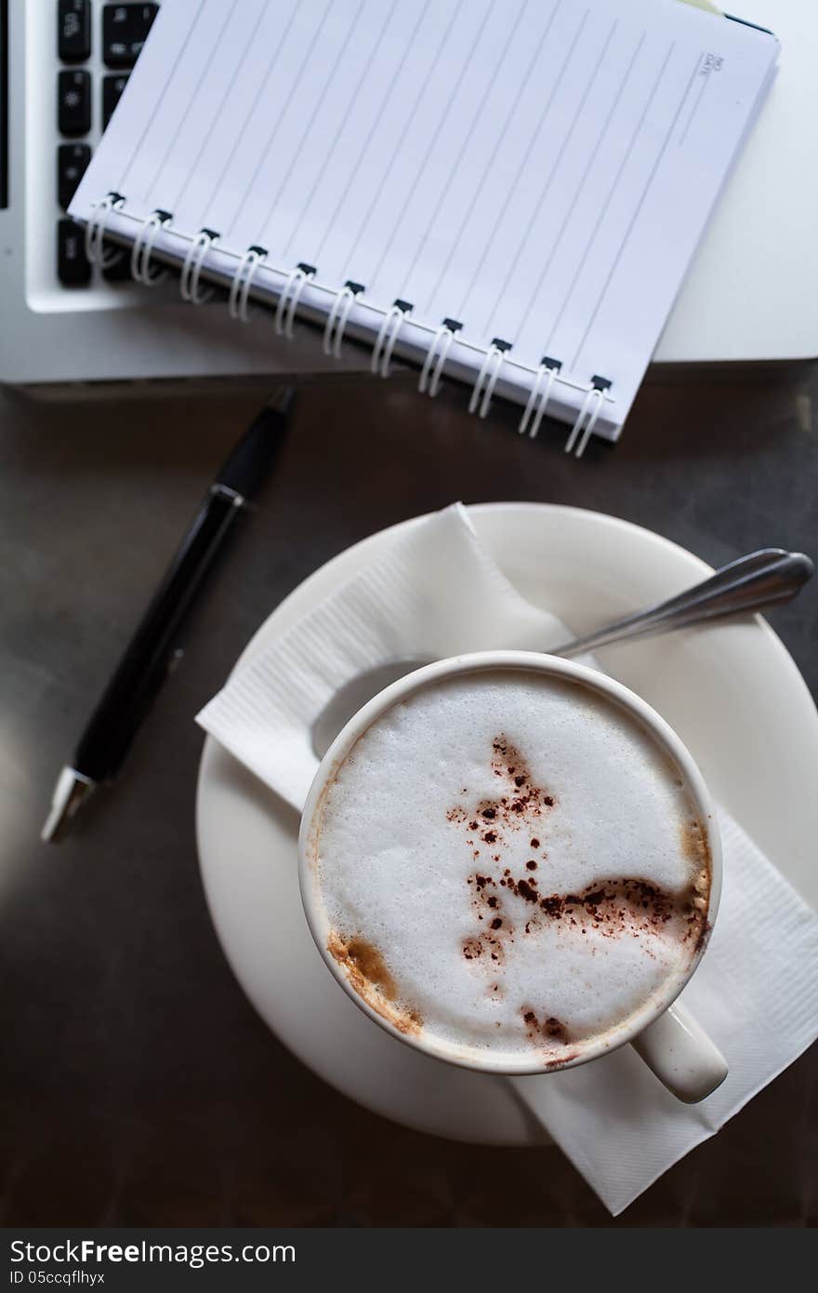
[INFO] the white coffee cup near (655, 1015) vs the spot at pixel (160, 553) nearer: The white coffee cup near (655, 1015).
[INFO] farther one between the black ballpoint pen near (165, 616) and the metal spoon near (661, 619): The black ballpoint pen.
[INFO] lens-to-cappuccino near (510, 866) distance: 0.289m.
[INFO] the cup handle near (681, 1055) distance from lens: 0.288m.
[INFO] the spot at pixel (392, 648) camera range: 0.345m.
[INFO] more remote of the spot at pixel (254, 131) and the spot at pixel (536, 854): The spot at pixel (254, 131).
